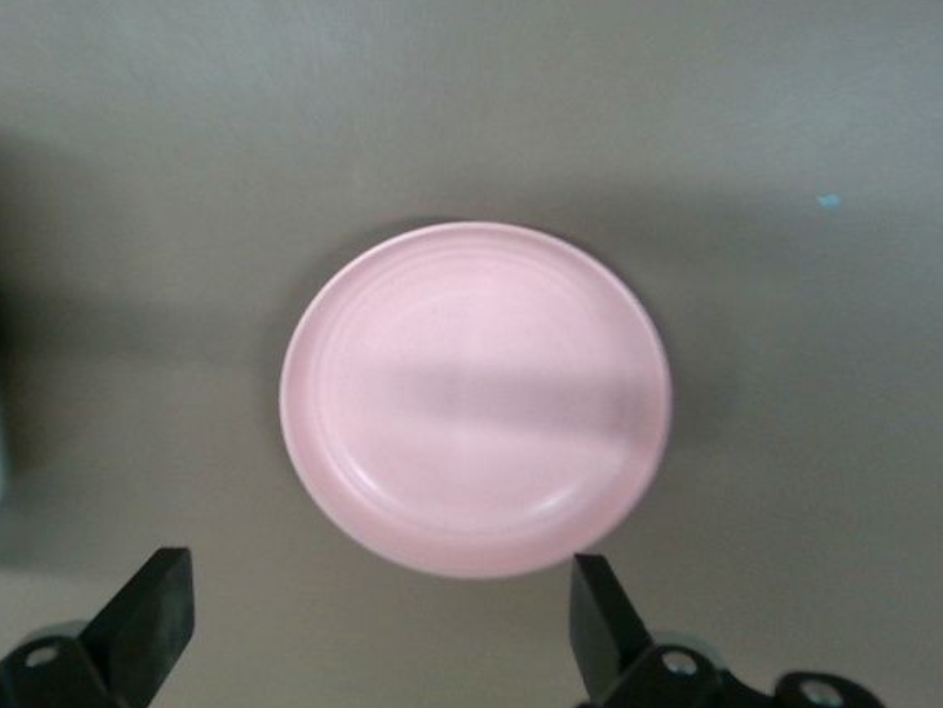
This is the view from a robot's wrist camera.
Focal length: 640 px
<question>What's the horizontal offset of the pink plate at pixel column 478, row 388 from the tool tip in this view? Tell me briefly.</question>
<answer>For the pink plate: 0.040 metres right.</answer>
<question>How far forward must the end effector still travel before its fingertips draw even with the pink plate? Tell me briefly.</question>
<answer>Still 0.188 metres.</answer>
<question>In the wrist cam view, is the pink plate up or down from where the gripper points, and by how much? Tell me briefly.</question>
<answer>Around 0.022 metres up, I think.</answer>
